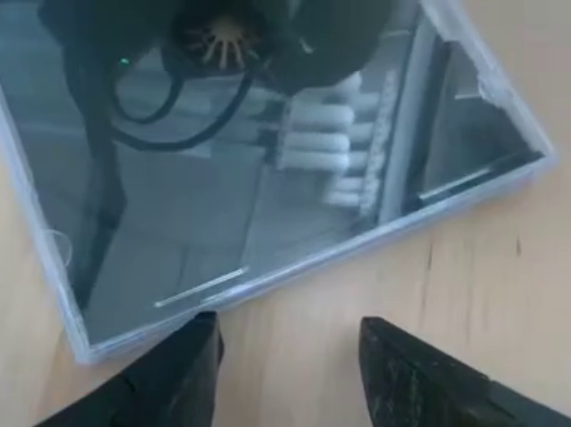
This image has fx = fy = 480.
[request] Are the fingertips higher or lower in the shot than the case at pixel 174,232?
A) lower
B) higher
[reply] A
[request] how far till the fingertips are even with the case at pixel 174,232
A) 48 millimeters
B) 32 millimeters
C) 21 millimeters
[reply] C
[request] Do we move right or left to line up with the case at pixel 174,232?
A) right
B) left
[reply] B
